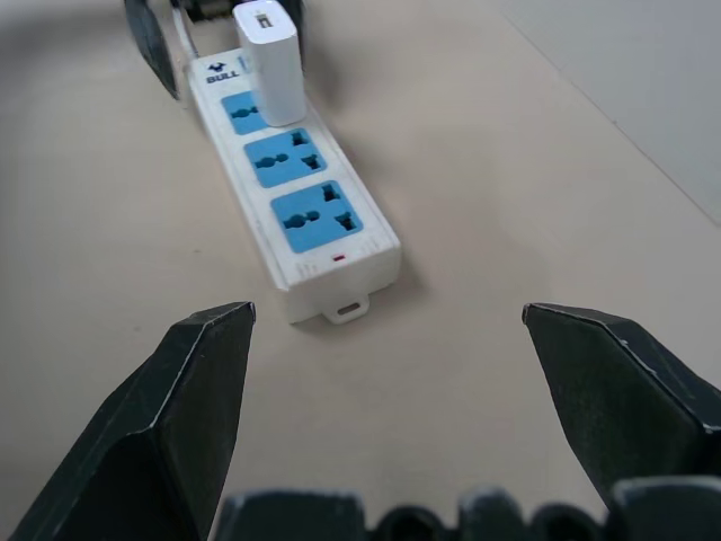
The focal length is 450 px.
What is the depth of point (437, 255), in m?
0.234
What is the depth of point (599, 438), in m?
0.076
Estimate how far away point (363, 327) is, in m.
0.209
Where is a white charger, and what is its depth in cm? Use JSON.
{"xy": [266, 28], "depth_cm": 20.7}
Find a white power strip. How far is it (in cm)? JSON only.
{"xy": [329, 247], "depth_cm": 19.8}
